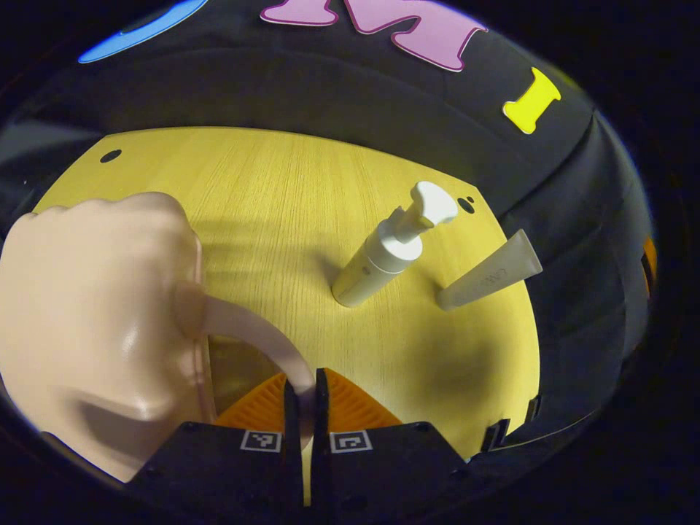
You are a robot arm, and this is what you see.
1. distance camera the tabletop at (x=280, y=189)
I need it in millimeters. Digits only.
348
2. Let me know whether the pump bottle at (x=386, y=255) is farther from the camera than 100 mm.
yes
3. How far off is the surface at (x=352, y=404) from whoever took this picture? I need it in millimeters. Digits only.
99
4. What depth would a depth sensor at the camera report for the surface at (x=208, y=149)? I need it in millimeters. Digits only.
339
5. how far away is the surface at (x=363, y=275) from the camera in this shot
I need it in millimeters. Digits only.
229
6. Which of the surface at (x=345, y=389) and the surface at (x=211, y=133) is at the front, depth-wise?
surface at (x=345, y=389)
